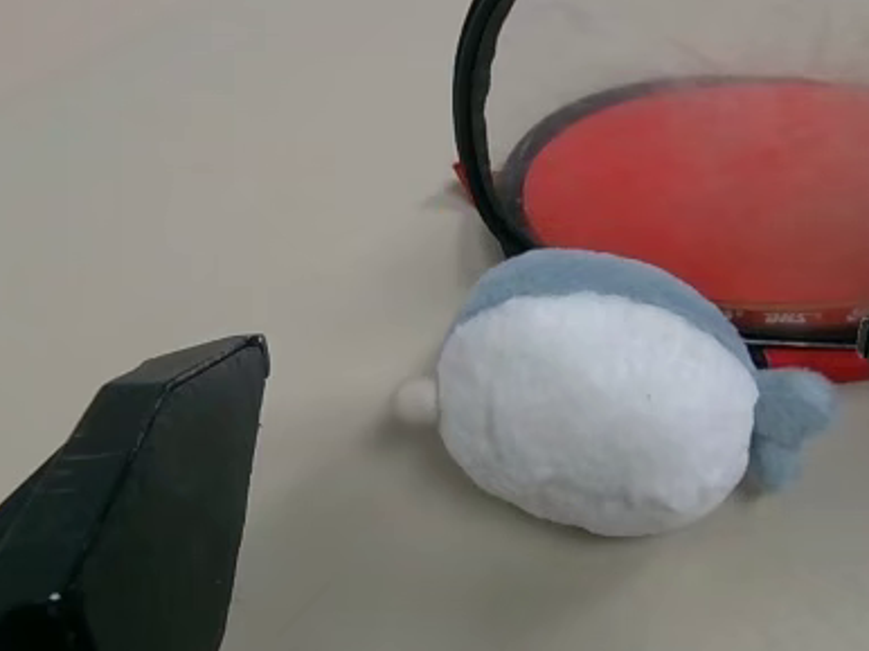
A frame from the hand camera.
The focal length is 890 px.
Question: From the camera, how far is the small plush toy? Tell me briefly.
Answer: Maybe 18.8cm.

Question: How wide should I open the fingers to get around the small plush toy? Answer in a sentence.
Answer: My estimate is 7.1cm.

